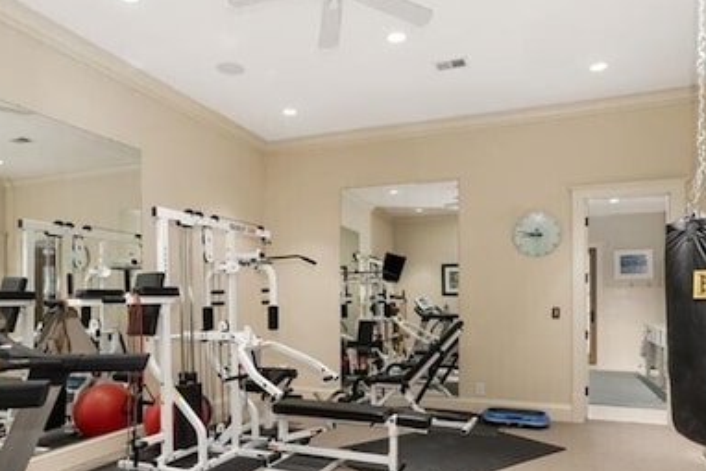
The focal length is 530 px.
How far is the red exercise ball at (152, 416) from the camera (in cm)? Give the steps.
Endpoints: (152, 401), (152, 435)
Real span ≈ 27.9 cm
Apparent span = 435 - 401 = 34 px
Depth = focal length · real span / apparent span = 530 · 27.9 / 34 = 434.9 cm
